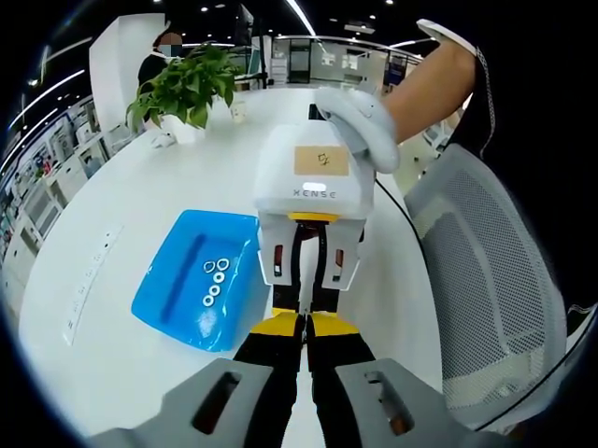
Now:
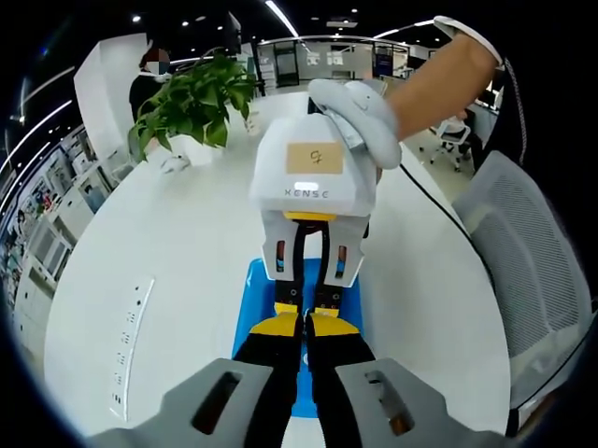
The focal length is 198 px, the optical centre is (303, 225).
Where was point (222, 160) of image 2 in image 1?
[205, 140]
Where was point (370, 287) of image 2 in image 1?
hidden
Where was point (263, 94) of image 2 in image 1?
[264, 87]
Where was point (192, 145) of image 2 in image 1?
[178, 124]
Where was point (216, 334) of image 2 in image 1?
hidden
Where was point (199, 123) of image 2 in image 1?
[184, 106]
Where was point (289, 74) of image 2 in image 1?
[300, 71]
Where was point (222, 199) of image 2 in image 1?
[190, 172]
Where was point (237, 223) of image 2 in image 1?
[194, 191]
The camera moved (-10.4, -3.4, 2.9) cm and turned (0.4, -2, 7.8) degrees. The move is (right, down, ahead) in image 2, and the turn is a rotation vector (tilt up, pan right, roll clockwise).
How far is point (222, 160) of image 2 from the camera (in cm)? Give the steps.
In image 1: (205, 140)
Lens distortion: too large to triangulate
Depth by eye ≈ 54.1 cm
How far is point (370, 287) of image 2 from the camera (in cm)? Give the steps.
In image 1: hidden, so can't triangulate
Depth by eye ≈ 24.0 cm
